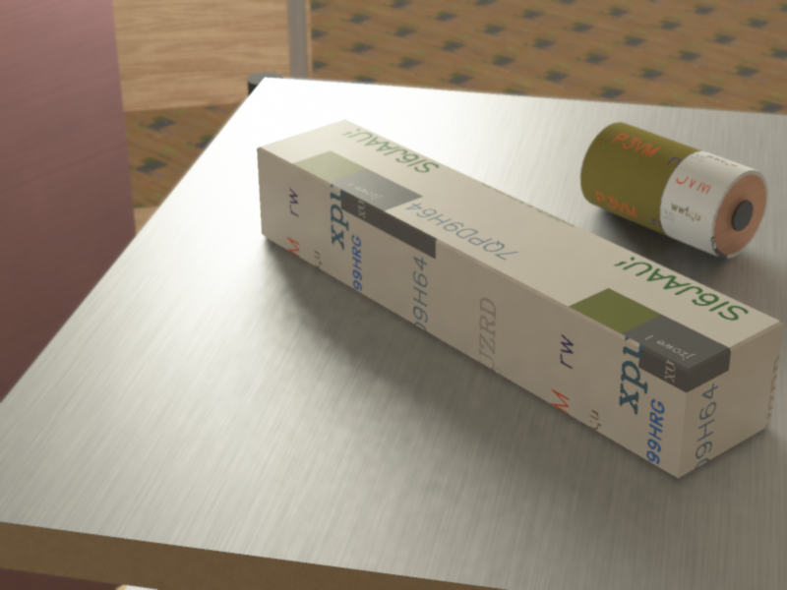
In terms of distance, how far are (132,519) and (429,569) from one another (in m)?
0.08

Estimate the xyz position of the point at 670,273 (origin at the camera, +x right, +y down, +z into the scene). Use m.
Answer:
(0.083, -0.006, 0.457)

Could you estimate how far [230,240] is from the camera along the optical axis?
55.9 centimetres

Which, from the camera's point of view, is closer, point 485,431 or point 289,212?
point 485,431

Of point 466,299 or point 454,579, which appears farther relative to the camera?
point 466,299

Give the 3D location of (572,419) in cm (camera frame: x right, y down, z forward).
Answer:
(5.3, 3.7, 45.4)

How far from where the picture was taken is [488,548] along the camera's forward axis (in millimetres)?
401

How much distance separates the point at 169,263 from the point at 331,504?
0.16m

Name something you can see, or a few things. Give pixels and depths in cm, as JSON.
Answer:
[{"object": "battery", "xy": [675, 189], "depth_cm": 53.6}]

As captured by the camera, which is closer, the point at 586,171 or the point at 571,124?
the point at 586,171

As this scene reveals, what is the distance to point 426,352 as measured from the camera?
0.49 m

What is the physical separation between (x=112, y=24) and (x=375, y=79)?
9.571 feet

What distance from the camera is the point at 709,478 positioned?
1.401 ft

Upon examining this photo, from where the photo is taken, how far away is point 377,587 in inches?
15.56

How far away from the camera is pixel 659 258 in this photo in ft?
1.78

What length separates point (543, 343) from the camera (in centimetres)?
45.3

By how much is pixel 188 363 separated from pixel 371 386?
60mm

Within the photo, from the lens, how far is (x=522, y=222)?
488 mm
